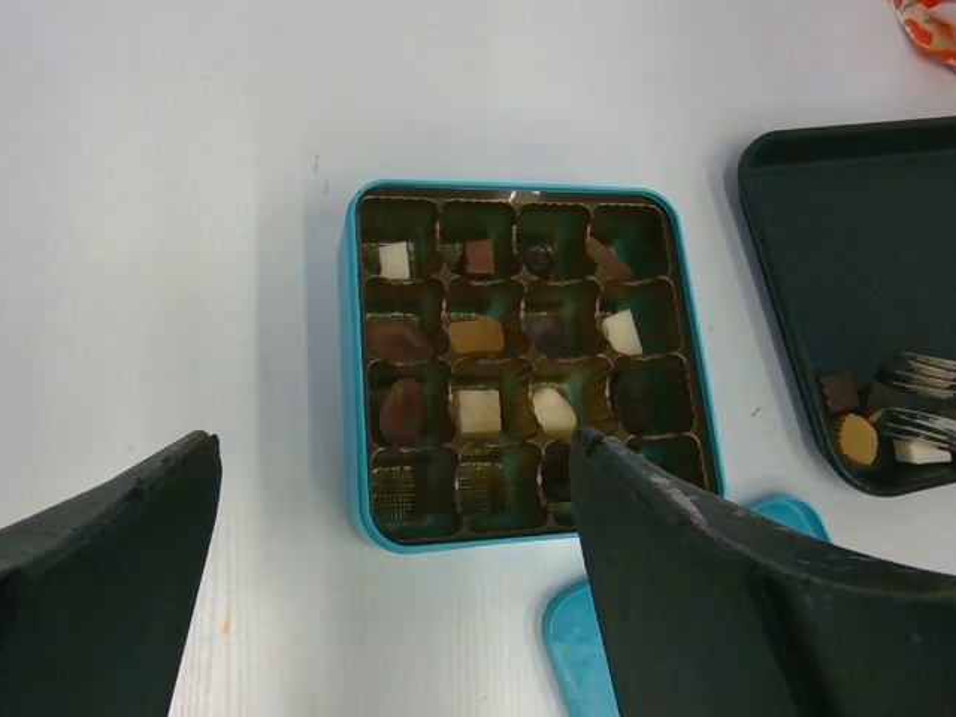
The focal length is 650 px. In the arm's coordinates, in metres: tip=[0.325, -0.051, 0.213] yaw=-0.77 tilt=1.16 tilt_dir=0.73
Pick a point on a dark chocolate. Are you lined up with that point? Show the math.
Dark chocolate: at (402, 411)
Going straight down, the gripper lands at: (339, 499)
Error right in the picture ≈ 0.030 m
Error up in the picture ≈ 0.043 m
Picture right, in the arm's axes = (cos(yaw), sin(yaw)) = (cos(-0.77), sin(-0.77)) = (0.718, -0.696)
Picture up, in the arm's axes = (-sin(yaw), cos(yaw)) = (0.696, 0.718)
Move = error right × picture right + error up × picture up = 0.030 × (0.718, -0.696) + 0.043 × (0.696, 0.718) = (0.051, 0.010) m
New position = tip + move = (0.325, -0.051) + (0.051, 0.010) = (0.376, -0.041) m
Length of the move = √(0.051² + 0.010²) = 0.052 m
Lined up (within 0.02 m)? 0.052 ≥ 0.02, so no
